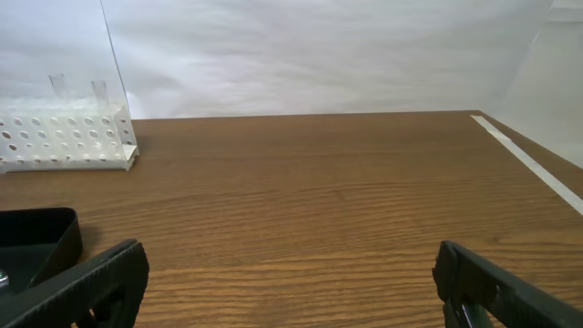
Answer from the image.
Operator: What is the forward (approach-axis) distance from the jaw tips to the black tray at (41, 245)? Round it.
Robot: 13 centimetres
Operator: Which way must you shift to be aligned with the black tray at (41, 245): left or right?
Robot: left
